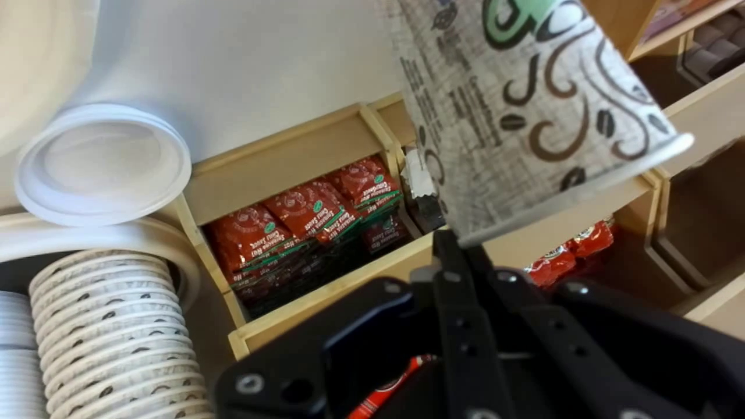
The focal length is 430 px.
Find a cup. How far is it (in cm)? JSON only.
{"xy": [542, 124], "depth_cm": 11.8}
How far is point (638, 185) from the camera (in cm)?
32.3
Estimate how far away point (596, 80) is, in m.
0.11
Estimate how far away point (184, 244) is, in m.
0.34
